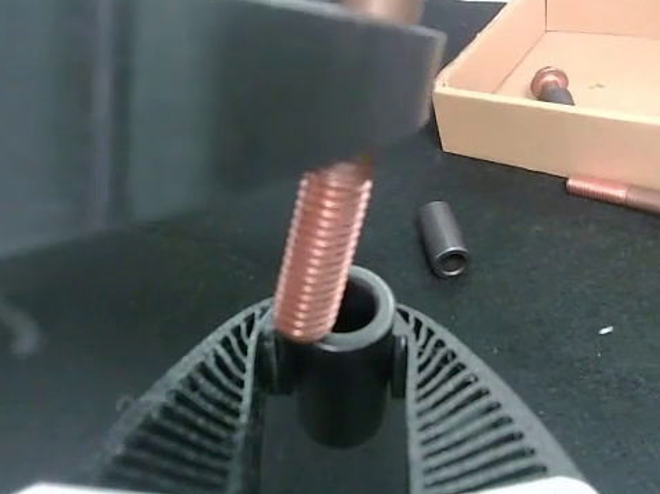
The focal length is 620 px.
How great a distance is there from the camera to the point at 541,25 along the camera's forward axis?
39.9 centimetres

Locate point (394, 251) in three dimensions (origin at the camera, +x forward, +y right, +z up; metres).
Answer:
(0.291, 0.030, -0.002)

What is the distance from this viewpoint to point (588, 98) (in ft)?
1.114

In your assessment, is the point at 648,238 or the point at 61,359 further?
the point at 61,359

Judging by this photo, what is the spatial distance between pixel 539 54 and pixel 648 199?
0.525ft

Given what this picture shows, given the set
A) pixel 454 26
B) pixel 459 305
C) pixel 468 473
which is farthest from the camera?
pixel 454 26

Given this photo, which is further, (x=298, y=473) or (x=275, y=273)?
(x=275, y=273)

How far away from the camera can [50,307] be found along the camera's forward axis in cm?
32.1

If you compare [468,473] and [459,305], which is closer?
[468,473]

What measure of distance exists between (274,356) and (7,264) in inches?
11.36

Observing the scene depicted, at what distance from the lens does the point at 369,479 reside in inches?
8.38

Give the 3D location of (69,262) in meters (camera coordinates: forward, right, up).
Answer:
(0.346, -0.138, -0.008)

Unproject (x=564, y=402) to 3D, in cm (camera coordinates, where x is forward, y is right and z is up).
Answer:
(21.5, 8.2, -5.4)

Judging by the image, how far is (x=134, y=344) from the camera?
288 mm

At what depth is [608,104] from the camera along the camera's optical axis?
0.331m

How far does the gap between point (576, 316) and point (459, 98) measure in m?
0.125

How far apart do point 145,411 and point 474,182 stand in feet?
0.812

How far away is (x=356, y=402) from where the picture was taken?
0.408 feet

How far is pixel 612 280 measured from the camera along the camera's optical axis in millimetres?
248

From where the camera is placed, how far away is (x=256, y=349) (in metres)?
0.115

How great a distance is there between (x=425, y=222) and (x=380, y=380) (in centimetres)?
16.7

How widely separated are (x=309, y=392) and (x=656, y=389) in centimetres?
14.5

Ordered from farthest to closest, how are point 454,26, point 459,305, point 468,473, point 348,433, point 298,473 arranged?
point 454,26 → point 459,305 → point 298,473 → point 348,433 → point 468,473
